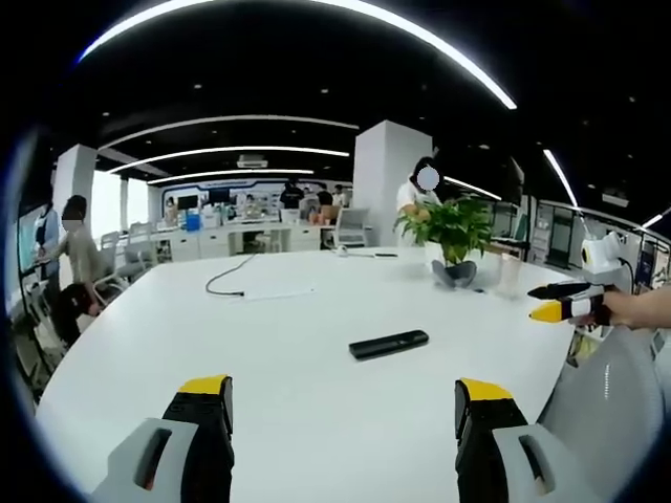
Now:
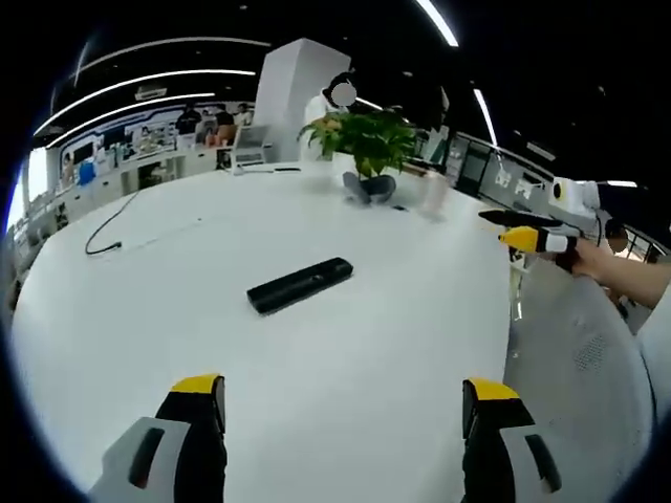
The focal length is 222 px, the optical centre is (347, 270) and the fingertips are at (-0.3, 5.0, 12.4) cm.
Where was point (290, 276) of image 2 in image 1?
[381, 339]
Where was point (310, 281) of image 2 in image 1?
[395, 344]
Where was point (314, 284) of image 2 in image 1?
[397, 346]
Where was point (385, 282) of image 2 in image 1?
[453, 349]
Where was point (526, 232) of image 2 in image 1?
[552, 305]
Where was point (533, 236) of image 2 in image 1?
[557, 308]
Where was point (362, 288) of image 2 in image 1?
[434, 353]
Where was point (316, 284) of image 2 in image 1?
[399, 346]
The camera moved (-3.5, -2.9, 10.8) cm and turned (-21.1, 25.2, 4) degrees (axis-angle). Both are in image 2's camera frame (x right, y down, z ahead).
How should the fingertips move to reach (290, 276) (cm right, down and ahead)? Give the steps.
Match in image 1: (381, 339)
Lens distortion: too large to triangulate
Estimated depth ≈ 28.1 cm
Right of the camera = (x - centre x) · depth / focal length = (290 - 347) · 28.1 / 222 = -7.2 cm
Down from the camera = (y - centre y) · depth / focal length = (276 - 270) · 28.1 / 222 = 0.8 cm
Offset = (right, down, depth) - fingertips = (-7.2, 0.8, 28.1) - (-0.3, 5.0, 12.4) = (-6.9, -4.2, 15.7) cm
Between the fingers? no
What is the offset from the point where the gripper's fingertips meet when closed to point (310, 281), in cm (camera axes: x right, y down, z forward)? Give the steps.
Match in image 1: (395, 344)
Lens distortion: too large to triangulate
Estimated depth ≈ 27.9 cm
Right of the camera = (x - centre x) · depth / focal length = (310 - 347) · 27.9 / 222 = -4.6 cm
Down from the camera = (y - centre y) · depth / focal length = (281 - 270) · 27.9 / 222 = 1.4 cm
Offset = (right, down, depth) - fingertips = (-4.6, 1.4, 27.9) - (-0.3, 5.0, 12.4) = (-4.3, -3.6, 15.5) cm
Between the fingers? no
